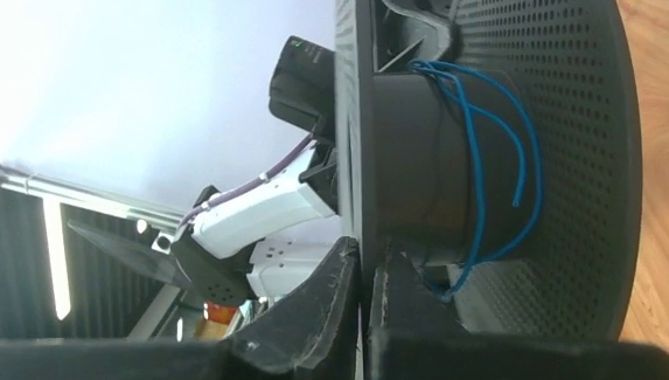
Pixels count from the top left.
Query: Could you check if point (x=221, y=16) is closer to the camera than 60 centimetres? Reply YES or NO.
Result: NO
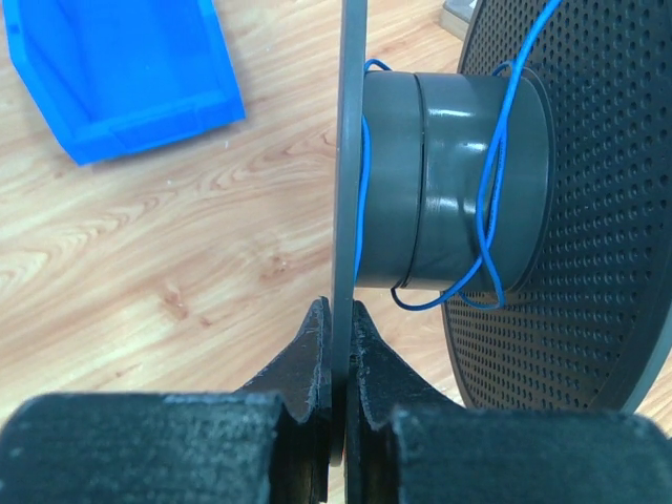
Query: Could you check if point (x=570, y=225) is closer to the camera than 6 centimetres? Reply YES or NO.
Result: NO
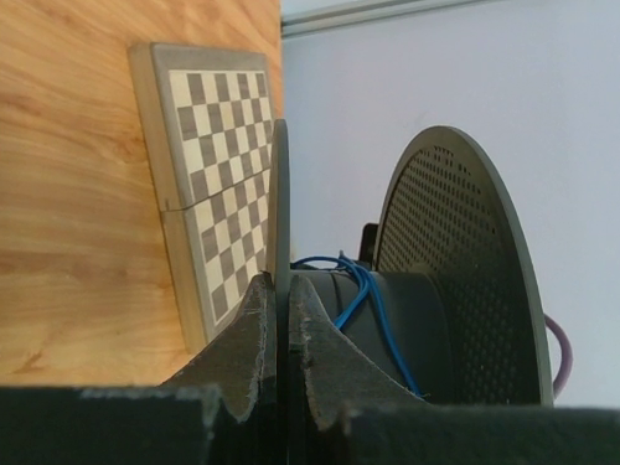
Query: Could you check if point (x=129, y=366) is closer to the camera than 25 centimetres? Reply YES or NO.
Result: NO
